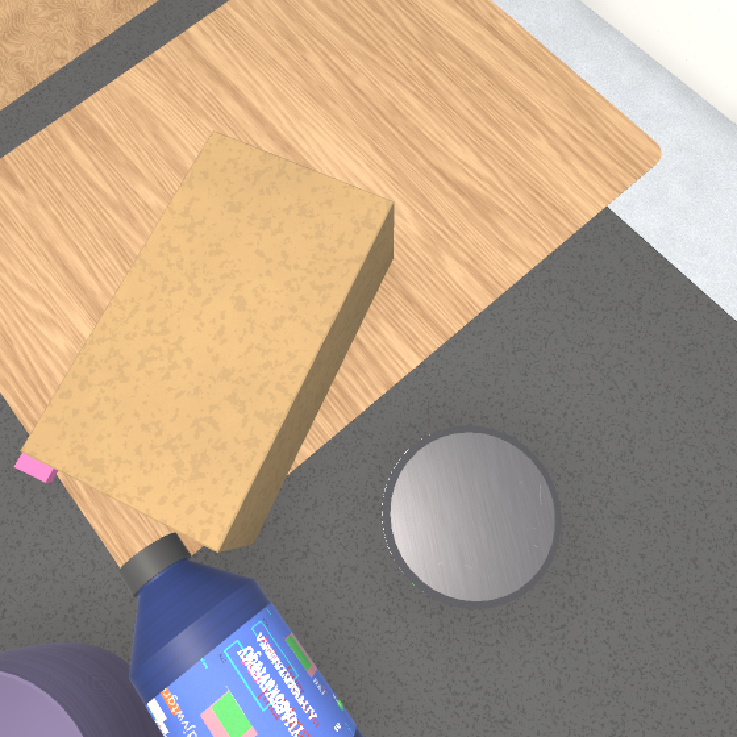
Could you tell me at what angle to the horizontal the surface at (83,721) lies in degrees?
89
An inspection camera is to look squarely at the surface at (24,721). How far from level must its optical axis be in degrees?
90
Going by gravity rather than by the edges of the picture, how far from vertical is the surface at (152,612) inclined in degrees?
52
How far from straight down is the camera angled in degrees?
14
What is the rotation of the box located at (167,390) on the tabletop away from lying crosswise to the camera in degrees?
65
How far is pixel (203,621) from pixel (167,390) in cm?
9.9
